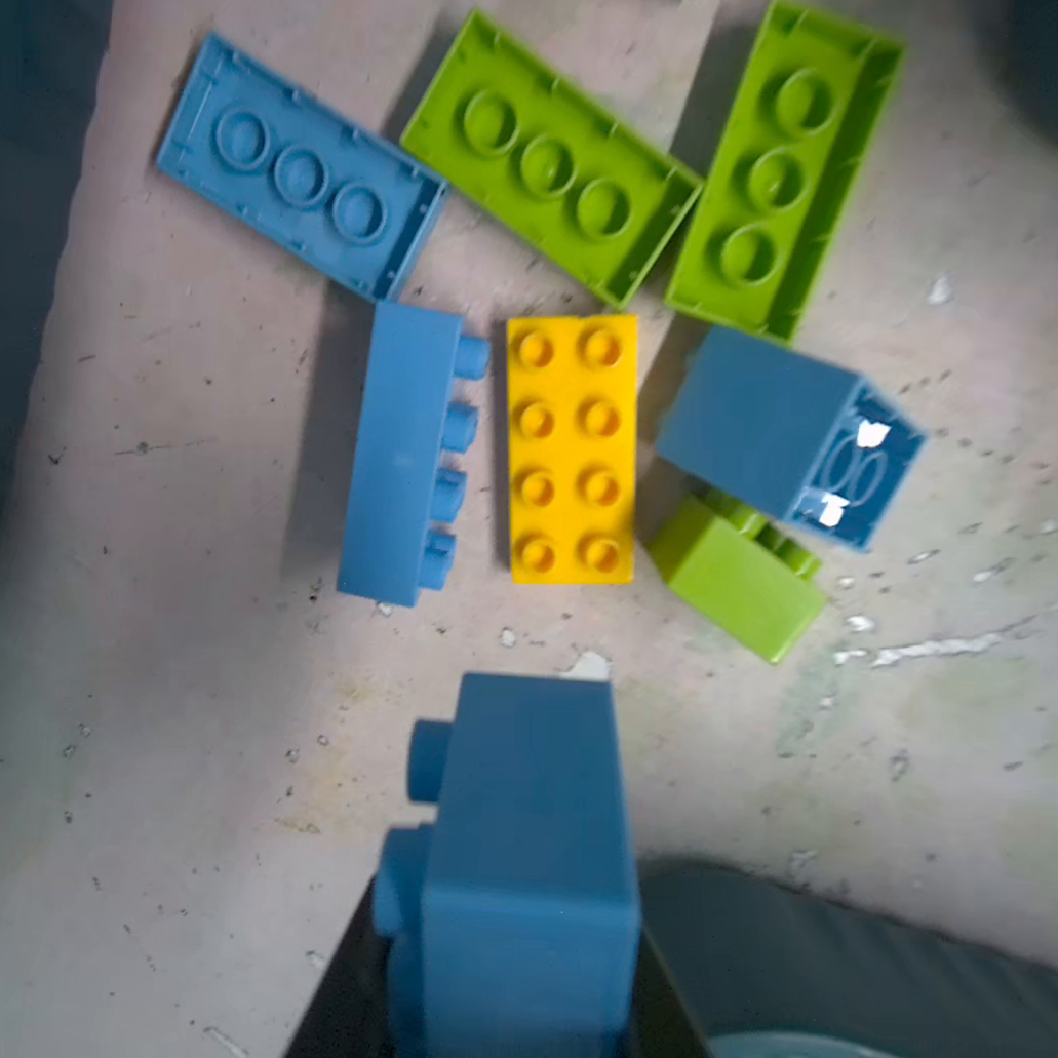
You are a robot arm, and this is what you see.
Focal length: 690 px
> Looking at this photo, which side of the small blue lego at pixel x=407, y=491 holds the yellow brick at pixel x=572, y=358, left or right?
Right.
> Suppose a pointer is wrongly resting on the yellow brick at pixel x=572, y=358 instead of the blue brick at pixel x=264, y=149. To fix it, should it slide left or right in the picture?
Left.
